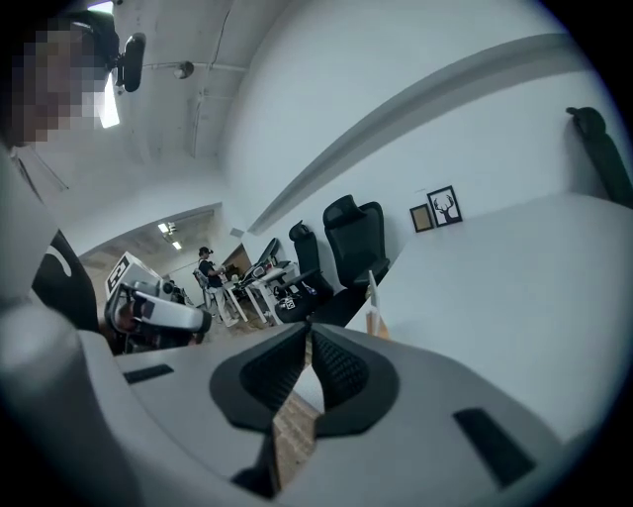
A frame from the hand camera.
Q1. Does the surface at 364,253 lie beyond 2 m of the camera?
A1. no

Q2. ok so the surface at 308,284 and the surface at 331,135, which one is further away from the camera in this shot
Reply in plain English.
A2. The surface at 308,284 is further away.

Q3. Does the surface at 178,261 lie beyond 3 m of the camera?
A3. yes

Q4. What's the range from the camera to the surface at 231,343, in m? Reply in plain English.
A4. I'd estimate 0.072 m.

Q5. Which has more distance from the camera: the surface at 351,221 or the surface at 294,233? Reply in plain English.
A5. The surface at 294,233 is deeper.

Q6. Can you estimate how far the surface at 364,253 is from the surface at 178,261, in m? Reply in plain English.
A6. That's roughly 5.725 m.

